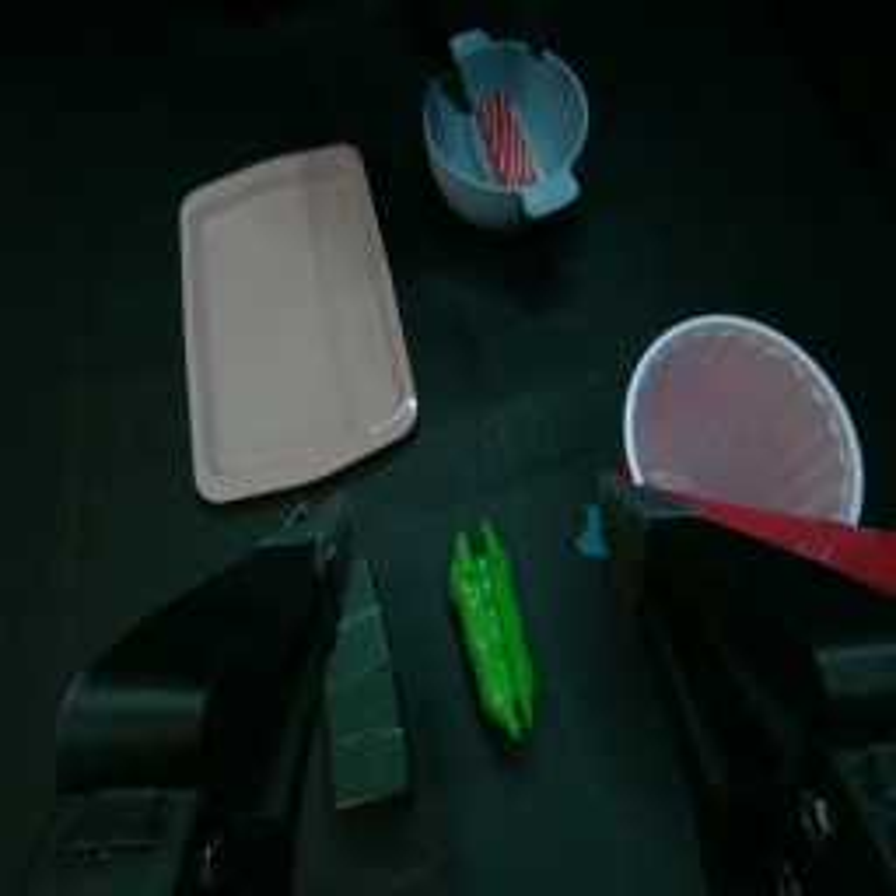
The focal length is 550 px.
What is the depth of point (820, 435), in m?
0.251
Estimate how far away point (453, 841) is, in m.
0.284
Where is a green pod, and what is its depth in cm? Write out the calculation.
Position in the image: (491, 631)
Opposite edges: (463, 640), (524, 626)
Apparent span = √((524 - 463)² + (640 - 626)²) = 63 px
Physical span ≈ 3.4 cm
Distance = focal length · physical span / apparent span = 550 · 3.4 / 63 = 29.7 cm
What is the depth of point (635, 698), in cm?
30.7
